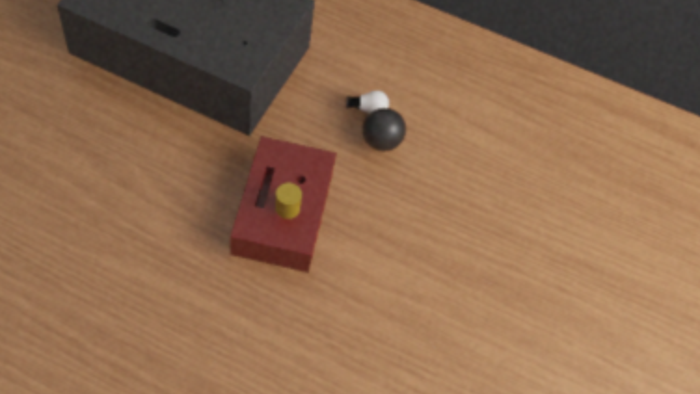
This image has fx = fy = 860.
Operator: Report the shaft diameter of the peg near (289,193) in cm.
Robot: about 2.2 centimetres
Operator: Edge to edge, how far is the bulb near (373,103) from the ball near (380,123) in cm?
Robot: about 0.6 centimetres
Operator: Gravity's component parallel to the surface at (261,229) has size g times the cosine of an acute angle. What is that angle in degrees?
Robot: about 90 degrees
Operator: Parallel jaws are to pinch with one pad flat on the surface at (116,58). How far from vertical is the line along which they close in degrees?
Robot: about 90 degrees
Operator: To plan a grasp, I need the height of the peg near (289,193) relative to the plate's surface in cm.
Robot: about 2.4 centimetres
